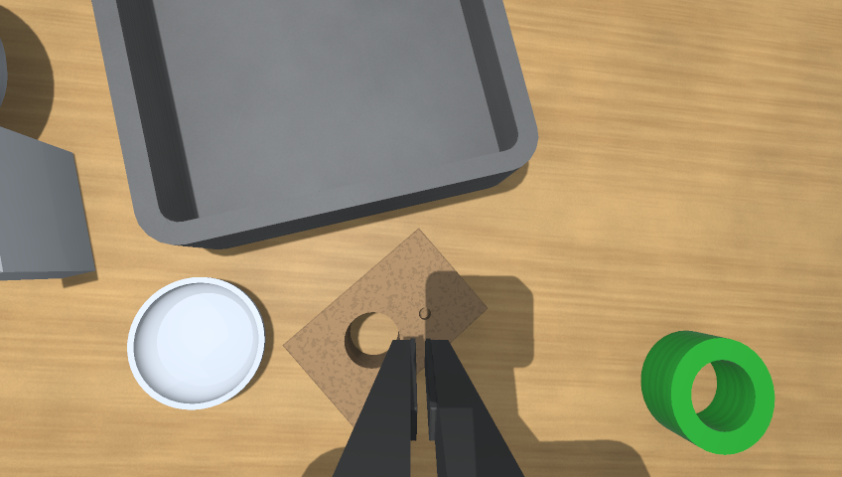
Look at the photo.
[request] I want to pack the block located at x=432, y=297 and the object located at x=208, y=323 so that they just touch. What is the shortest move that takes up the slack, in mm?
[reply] About 11 mm
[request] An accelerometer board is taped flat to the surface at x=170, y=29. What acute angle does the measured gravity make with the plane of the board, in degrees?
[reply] About 90°
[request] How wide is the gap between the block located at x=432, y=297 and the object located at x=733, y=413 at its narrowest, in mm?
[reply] About 92 mm
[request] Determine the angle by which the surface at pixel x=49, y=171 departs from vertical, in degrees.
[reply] About 0°
